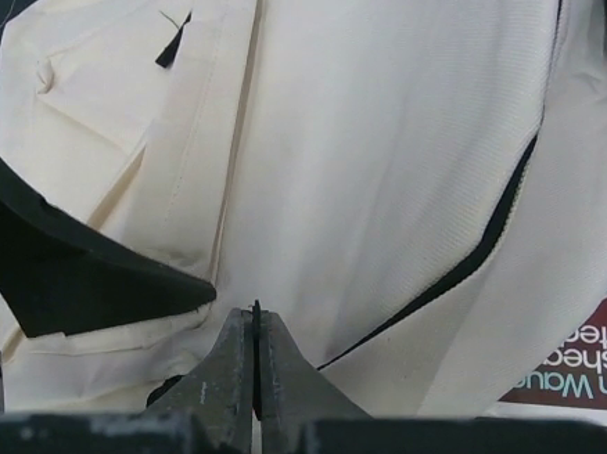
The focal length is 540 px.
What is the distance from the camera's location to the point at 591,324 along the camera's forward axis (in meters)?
0.235

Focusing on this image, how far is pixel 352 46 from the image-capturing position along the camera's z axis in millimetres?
275

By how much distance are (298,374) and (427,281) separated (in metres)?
0.115

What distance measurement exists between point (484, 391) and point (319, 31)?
0.192 m

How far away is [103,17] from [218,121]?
15.5 cm

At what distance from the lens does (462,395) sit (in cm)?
21.8

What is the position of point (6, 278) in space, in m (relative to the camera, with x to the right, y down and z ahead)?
(-0.099, 0.017, 0.173)

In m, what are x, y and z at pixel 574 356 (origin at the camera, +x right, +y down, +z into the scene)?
(0.114, 0.055, 0.233)

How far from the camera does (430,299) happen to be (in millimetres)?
203

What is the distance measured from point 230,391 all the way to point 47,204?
0.115m

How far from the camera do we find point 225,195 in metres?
0.269

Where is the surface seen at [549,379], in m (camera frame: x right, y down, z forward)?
(0.104, 0.065, 0.233)

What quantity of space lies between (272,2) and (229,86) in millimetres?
57

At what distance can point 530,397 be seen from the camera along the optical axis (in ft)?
0.767

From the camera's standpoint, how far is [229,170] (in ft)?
0.895

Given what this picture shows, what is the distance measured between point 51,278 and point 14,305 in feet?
0.062

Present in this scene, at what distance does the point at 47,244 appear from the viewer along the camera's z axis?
6.60 inches

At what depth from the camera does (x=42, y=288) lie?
0.182m
